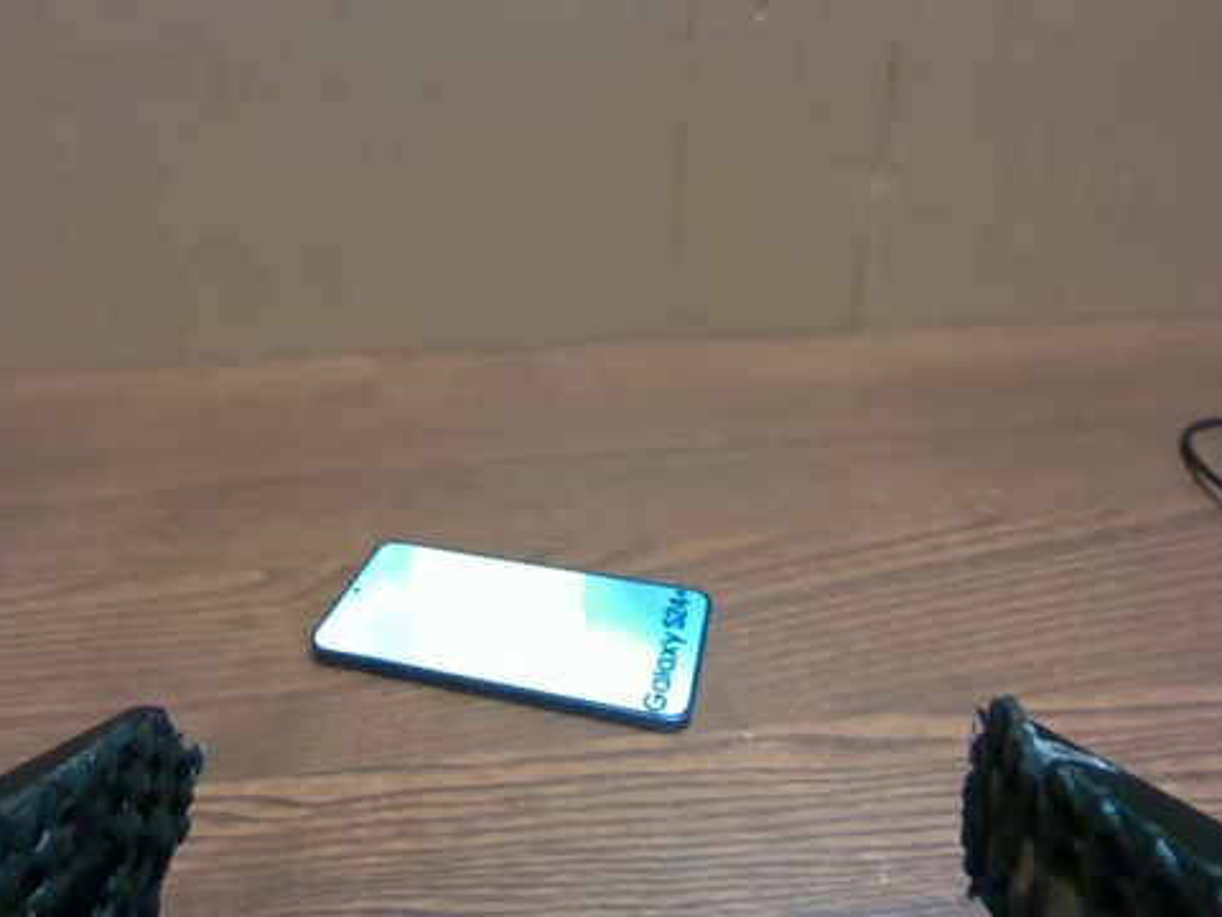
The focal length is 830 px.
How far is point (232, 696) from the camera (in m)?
0.326
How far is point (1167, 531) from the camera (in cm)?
41.7
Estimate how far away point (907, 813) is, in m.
0.279
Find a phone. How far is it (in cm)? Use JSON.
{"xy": [571, 640], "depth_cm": 33.9}
